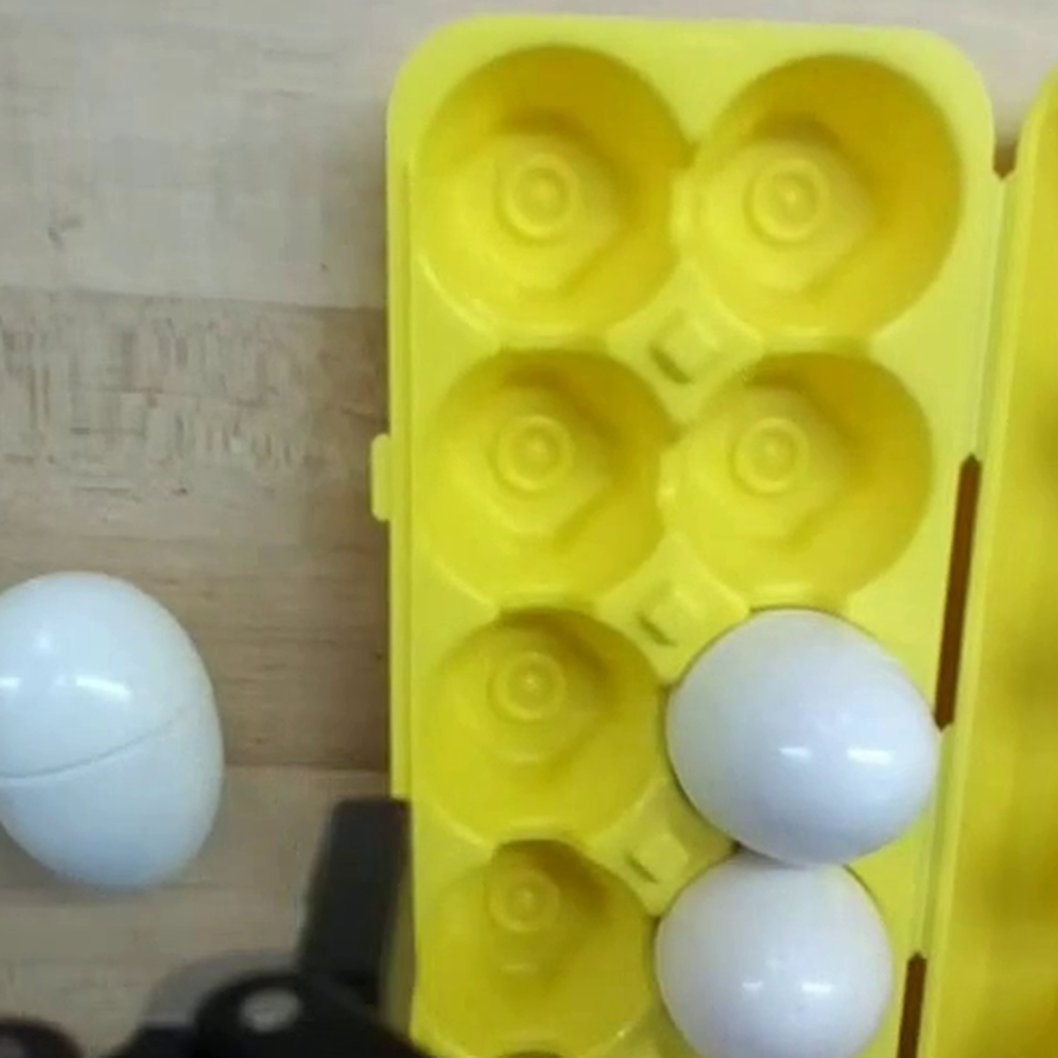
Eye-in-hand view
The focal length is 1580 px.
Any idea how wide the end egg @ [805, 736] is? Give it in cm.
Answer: 4.8 cm
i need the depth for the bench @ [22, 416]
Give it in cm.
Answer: 29.7 cm
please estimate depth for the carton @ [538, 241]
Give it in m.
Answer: 0.291 m
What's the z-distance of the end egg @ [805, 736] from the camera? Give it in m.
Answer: 0.275 m
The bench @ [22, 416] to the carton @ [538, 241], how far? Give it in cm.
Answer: 10.2 cm
